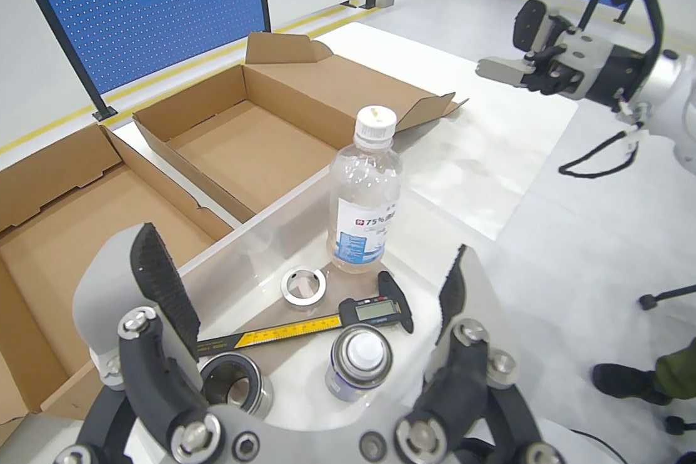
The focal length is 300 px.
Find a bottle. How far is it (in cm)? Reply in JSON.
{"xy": [364, 172], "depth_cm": 24.0}
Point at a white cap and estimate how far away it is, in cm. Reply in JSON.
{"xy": [375, 124], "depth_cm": 21.5}
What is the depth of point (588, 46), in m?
0.280
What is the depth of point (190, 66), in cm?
230.9
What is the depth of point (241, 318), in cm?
31.7
